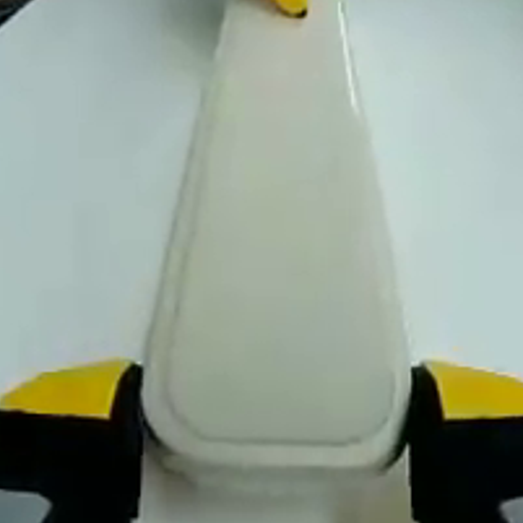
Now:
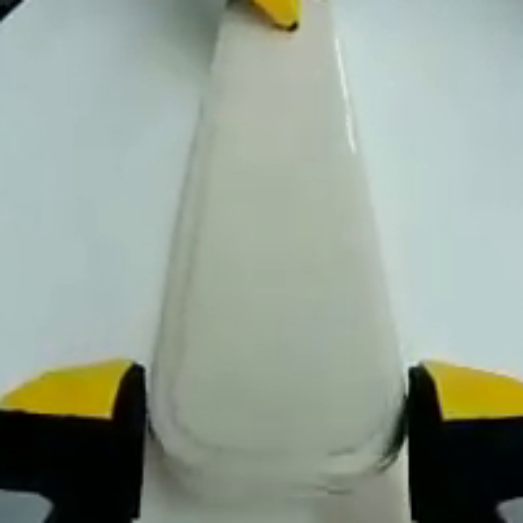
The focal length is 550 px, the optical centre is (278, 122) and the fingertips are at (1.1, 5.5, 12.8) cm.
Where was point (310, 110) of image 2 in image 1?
[316, 100]
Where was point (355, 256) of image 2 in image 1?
[359, 255]
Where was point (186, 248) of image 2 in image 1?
[181, 244]
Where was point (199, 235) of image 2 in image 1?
[194, 230]
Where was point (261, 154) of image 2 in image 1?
[263, 145]
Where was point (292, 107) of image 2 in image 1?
[297, 97]
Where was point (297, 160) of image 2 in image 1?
[301, 152]
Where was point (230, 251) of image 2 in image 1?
[226, 246]
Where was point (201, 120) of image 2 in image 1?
[202, 111]
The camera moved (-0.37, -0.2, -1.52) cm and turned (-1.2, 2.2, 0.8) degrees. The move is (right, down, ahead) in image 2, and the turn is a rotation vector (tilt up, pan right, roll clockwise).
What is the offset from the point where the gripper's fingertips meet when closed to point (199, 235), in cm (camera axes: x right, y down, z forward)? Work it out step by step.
Same point in image 1: (194, 230)
Lens distortion: small
With the camera's turn undone = (194, 230) rotated by (1.2, -2.2, -0.8) degrees = (174, 220)
Parallax in x = 174 - 199 = -25 px
Pixels from centre = 174 - 278 = -104 px
Depth = (focal length × move right - pixels from centre × move ahead) / parallax = (550 × (-0.37) - (-104) × (-1.52)) / (-25) = (-203.5 - 158.08) / (-25) = -361.58 / (-25) = 14.5 cm
Right of the camera ≈ -2.2 cm
Down from the camera ≈ 3.1 cm
Offset = (right, down, depth) - fingertips = (-2.2, 3.1, 14.5) - (1.1, 5.5, 12.8) = (-3.3, -2.4, 1.7) cm
If I closed now, would that point be between the fingertips? no
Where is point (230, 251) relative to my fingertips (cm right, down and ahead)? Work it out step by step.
Same point in image 1: (226, 246)
Lens distortion: small
With the camera's turn undone = (226, 246) rotated by (1.2, -2.2, -0.8) degrees = (207, 235)
Parallax in x = 207 - 230 = -23 px
Pixels from centre = 207 - 278 = -71 px
Depth = (focal length × move right - pixels from centre × move ahead) / parallax = (550 × (-0.37) - (-71) × (-1.52)) / (-23) = (-203.5 - 107.92) / (-23) = -311.42 / (-23) = 13.5 cm
Right of the camera = (x - centre x) × depth / focal length = (230 - 278) × 13.5 / 550 = -1.2 cm
Down from the camera = (y - centre y) × depth / focal length = (251 - 122) × 13.5 / 550 = 3.2 cm
Offset = (right, down, depth) - fingertips = (-1.2, 3.2, 13.5) - (1.1, 5.5, 12.8) = (-2.3, -2.3, 0.7) cm
If I closed now, would that point be between the fingertips? no
